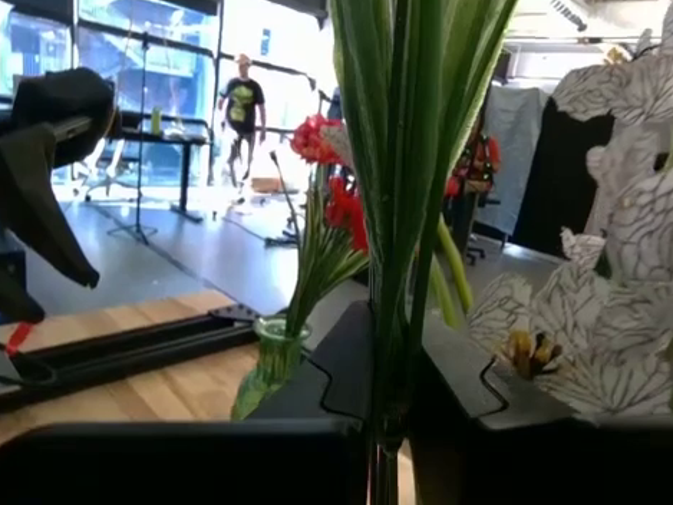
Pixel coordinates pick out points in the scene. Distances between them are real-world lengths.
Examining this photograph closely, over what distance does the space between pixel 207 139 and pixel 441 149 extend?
4.636 meters

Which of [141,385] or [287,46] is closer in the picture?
[141,385]

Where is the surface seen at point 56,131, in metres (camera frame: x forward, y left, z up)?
(0.255, 0.152, 0.066)

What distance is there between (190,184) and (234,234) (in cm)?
72.4

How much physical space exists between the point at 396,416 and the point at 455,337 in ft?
0.065

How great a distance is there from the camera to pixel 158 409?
478 mm

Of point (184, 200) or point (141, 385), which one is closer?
point (141, 385)

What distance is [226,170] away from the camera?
455.9 centimetres

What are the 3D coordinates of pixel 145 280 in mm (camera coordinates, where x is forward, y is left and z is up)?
(2908, 1176, -172)

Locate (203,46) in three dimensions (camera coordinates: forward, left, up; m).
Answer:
(4.281, 1.225, 1.894)

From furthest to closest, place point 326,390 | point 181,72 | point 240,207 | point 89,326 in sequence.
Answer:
point 240,207 → point 181,72 → point 89,326 → point 326,390

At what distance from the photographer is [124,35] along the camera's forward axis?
3.895m

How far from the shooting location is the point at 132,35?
12.864ft

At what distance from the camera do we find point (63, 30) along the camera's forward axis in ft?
11.717

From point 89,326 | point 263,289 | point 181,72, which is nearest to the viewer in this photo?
point 89,326

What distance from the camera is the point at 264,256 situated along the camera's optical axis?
3730 mm

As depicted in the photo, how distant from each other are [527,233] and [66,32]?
14.585ft

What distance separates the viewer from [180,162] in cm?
429.6

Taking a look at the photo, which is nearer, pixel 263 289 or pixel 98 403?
pixel 98 403

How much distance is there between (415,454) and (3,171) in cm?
23.3

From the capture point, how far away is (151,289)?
2800mm

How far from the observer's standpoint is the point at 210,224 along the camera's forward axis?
173.15 inches
